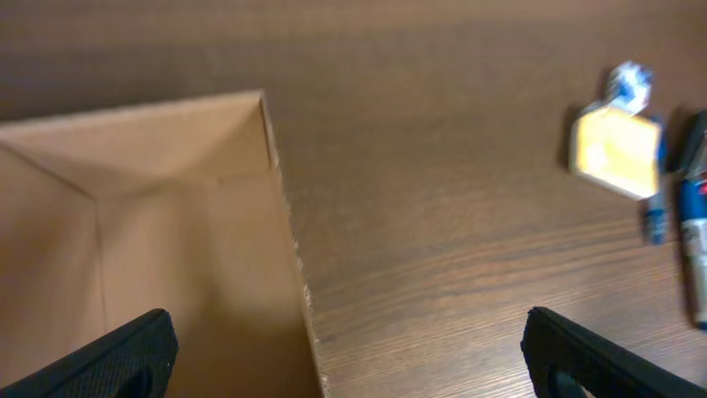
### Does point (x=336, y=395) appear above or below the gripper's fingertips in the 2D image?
below

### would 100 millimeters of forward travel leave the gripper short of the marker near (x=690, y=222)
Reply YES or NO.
YES

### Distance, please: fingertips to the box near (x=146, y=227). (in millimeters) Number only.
227

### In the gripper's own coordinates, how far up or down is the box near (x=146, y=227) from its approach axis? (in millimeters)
62 down

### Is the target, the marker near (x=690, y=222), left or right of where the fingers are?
right

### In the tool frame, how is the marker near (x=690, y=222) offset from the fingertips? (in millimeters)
318 right, 95 down, 221 forward

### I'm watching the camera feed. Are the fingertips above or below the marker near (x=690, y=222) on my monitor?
below

